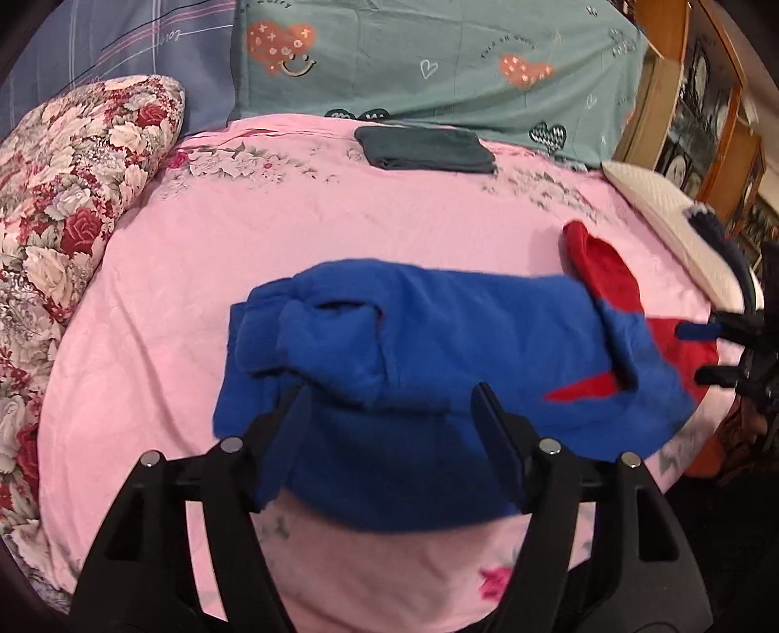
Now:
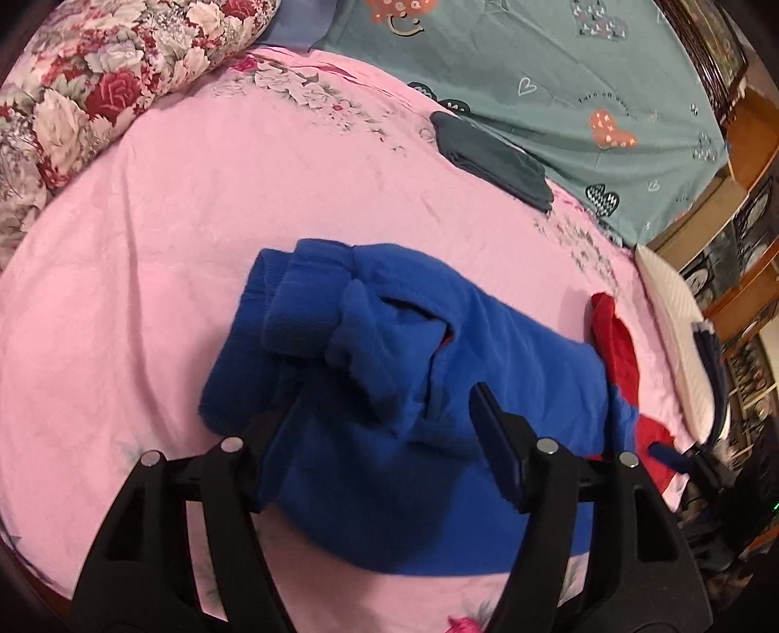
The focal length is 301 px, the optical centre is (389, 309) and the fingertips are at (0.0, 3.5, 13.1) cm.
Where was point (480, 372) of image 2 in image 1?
[426, 334]
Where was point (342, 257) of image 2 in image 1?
[283, 288]
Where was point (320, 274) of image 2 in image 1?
[268, 307]
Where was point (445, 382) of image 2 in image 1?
[396, 352]
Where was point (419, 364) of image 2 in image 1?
[364, 345]
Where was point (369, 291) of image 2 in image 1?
[306, 304]
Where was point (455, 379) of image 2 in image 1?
[405, 347]
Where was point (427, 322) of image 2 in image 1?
[355, 310]
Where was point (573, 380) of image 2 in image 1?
[547, 312]
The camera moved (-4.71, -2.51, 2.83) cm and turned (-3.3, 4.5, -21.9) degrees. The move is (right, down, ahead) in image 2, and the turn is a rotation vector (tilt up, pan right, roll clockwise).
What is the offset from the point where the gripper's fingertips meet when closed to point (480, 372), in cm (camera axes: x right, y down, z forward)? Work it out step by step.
Same point in image 1: (426, 334)
Lens distortion: small
Corrected for the turn = (426, 334) rotated by (3.3, -4.5, 21.9) degrees = (394, 324)
Shift in x = 394 − 480 = -86 px
Pixels from centre = 394 − 389 = 5 px
Depth = (focal length × move right − pixels from centre × move ahead) / shift = (301 × (-4.71) − 5 × 2.83) / (-86) = (-1417.71 − 14.15) / (-86) = -1431.86 / (-86) = 16.6 cm
Right of the camera ≈ 5.3 cm
Down from the camera ≈ 3.7 cm
From the fingertips = (right, down, depth) − fingertips = (5.3, 3.7, 16.6) − (0.0, 3.5, 13.1) = (5.3, 0.2, 3.5) cm
Between the fingers? no
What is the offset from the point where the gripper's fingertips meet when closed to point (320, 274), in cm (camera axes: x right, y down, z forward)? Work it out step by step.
Same point in image 1: (268, 307)
Lens distortion: too large to triangulate
Depth by eye ≈ 13.7 cm
Right of the camera = (x − centre x) × depth / focal length = (320 − 389) × 13.7 / 301 = -3.1 cm
Down from the camera = (y − centre y) × depth / focal length = (274 − 309) × 13.7 / 301 = -1.6 cm
From the fingertips = (right, down, depth) − fingertips = (-3.1, -1.6, 13.7) − (0.0, 3.5, 13.1) = (-3.1, -5.1, 0.6) cm
Between the fingers? no
